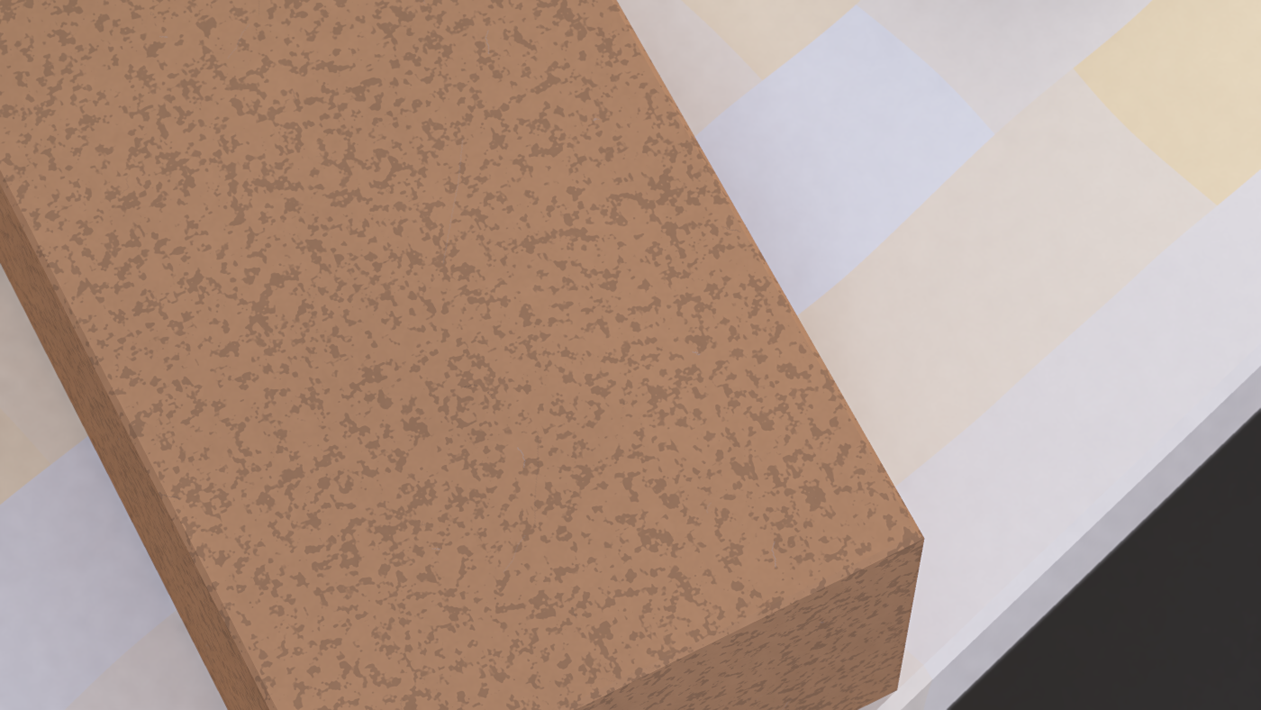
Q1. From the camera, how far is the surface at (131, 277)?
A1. ~63.7 cm

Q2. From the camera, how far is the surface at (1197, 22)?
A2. ~72.2 cm

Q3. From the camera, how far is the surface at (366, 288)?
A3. ~63.6 cm

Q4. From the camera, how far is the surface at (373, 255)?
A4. ~63.8 cm

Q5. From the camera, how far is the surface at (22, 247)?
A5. ~65.5 cm

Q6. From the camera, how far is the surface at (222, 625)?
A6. ~62.5 cm

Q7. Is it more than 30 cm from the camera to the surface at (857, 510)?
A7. yes

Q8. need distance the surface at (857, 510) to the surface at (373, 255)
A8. ~7.2 cm

